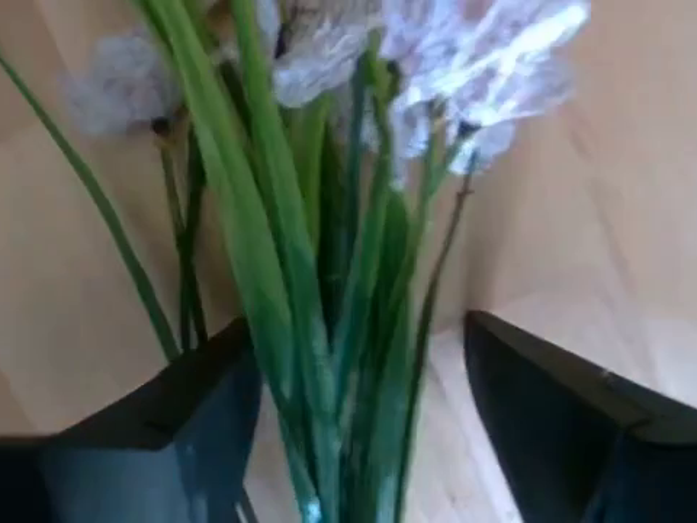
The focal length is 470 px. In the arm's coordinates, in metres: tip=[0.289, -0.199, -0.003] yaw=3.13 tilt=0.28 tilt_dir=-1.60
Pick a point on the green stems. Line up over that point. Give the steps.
Green stems: at (327, 334)
Where the gripper would land: (356, 339)
Error right in the picture ≈ -0.008 m
Error up in the picture ≈ 0.006 m
Picture right, in the arm's axes = (cos(yaw), sin(yaw)) = (cos(3.13), sin(3.13)) = (-1.000, 0.012)
Picture up, in the arm's axes = (-sin(yaw), cos(yaw)) = (-0.012, -1.000)
Move = error right × picture right + error up × picture up = -0.008 × (-1.000, 0.012) + 0.006 × (-0.012, -1.000) = (0.008, -0.006) m
New position = tip + move = (0.289, -0.199) + (0.008, -0.006) = (0.297, -0.205) m
Distance to move = √(0.008² + (-0.006)²) = 0.010 m
Lined up before the move (within 0.02 m)? 0.010 < 0.02, so yes
